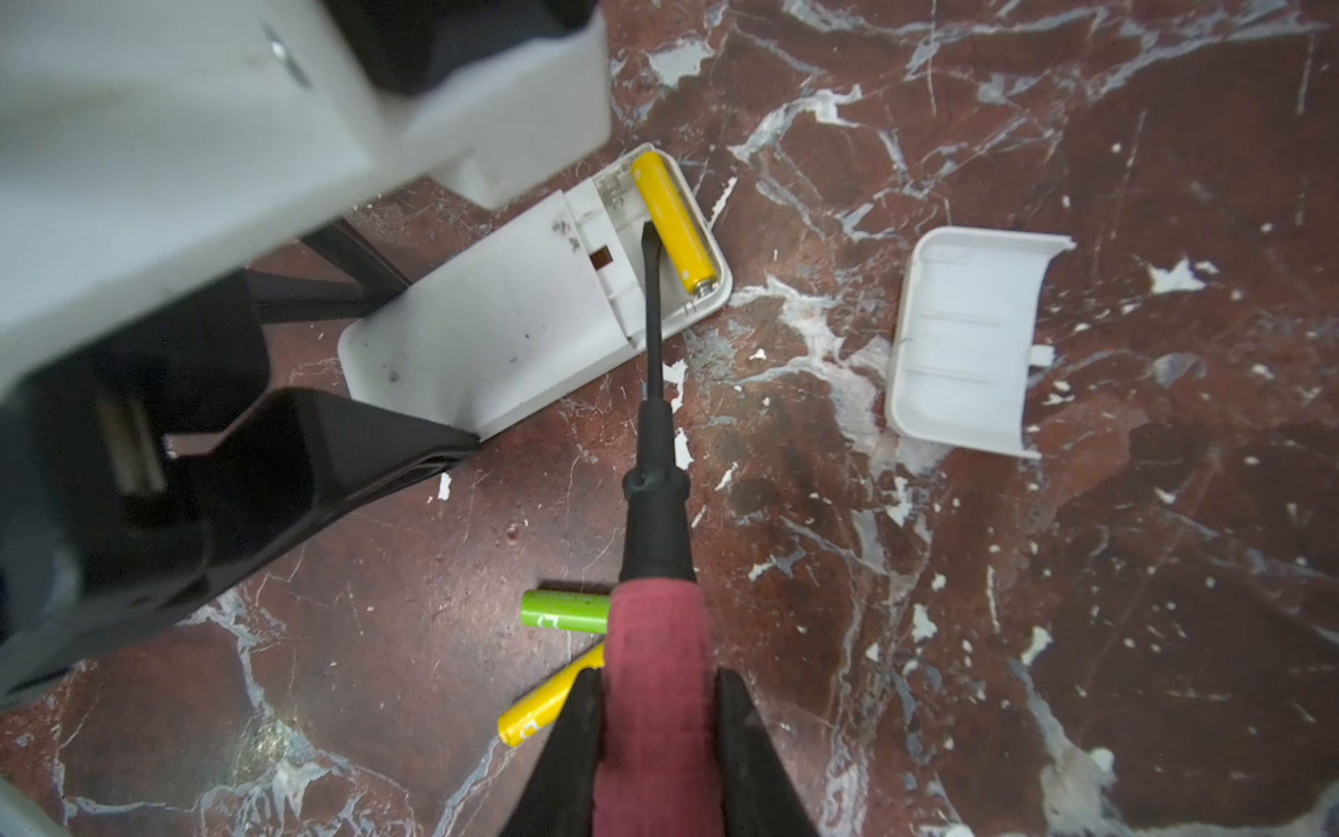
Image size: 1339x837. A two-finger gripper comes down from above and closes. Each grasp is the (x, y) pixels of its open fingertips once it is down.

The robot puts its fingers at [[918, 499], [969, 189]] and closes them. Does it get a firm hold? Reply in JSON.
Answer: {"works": true}

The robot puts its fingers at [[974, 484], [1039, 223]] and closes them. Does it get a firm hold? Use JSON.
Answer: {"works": true}

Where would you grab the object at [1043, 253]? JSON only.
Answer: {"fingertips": [[849, 329], [940, 341]]}

